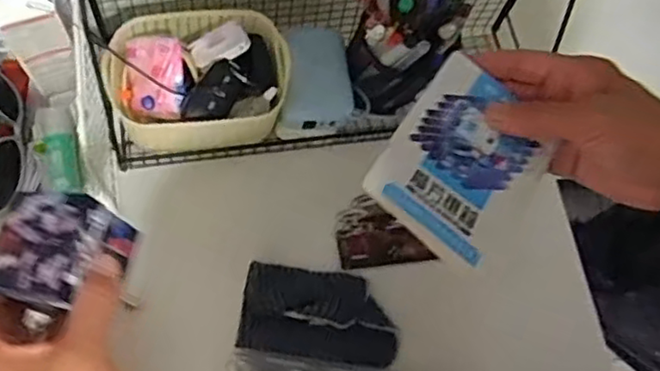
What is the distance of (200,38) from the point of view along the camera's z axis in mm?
587

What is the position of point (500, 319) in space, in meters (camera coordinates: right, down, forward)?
(0.141, 0.112, 0.588)

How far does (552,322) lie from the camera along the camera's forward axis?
1.935 ft

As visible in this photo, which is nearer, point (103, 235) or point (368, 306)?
point (103, 235)

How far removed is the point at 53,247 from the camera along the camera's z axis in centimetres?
32.7

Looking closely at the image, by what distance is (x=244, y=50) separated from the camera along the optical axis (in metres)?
0.57

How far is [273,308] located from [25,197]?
26.2 cm

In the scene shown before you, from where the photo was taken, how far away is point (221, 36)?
22.97 inches

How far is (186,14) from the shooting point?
0.57 meters

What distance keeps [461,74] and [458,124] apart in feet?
0.11

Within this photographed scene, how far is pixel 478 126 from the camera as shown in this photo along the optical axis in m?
0.40

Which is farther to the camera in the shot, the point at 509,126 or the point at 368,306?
the point at 368,306

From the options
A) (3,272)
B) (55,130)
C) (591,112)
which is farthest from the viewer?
(55,130)

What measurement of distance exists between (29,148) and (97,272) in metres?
0.27

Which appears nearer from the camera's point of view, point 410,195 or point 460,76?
point 410,195

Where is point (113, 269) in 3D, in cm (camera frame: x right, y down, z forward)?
(-11.9, 4.6, 34.9)

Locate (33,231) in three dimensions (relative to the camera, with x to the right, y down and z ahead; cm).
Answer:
(-16.0, 2.5, 33.8)

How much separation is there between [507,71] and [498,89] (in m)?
0.02

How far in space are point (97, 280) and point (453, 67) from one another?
242mm

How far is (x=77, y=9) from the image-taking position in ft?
1.53

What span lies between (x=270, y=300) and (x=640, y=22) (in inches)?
34.35

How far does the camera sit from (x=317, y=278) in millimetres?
586

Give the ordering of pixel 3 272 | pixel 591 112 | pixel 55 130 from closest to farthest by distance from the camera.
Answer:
pixel 3 272 < pixel 591 112 < pixel 55 130
